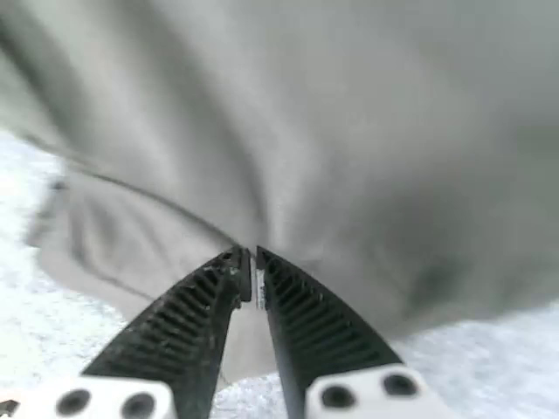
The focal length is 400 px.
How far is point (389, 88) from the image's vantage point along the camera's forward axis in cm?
12.4

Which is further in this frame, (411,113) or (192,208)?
(192,208)

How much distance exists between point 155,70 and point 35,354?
172mm

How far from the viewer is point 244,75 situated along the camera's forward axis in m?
0.124

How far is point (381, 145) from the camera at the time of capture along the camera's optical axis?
131 mm

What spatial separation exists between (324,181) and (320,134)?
0.65 inches

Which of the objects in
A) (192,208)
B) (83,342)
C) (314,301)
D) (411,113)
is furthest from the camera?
(83,342)

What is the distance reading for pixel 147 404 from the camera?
0.240 ft

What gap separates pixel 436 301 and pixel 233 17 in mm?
130

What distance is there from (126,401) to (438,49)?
0.389ft

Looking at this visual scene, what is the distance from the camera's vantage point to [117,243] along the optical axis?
160mm

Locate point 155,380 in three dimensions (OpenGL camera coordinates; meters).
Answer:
(-0.024, -0.035, -0.080)

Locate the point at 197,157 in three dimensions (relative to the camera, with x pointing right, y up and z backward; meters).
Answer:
(-0.027, 0.016, -0.137)

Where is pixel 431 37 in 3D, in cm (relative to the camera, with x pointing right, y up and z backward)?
(4.5, 4.8, -11.5)

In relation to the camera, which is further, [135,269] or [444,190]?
[135,269]

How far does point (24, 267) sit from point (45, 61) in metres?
0.097

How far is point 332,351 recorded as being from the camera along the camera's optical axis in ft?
0.290

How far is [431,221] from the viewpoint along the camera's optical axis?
0.145m

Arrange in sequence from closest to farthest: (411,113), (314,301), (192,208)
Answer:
(314,301)
(411,113)
(192,208)

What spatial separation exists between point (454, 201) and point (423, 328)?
6.1cm

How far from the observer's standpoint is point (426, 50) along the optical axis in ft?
0.383

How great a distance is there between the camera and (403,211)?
0.142 m

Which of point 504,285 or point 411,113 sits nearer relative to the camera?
point 411,113
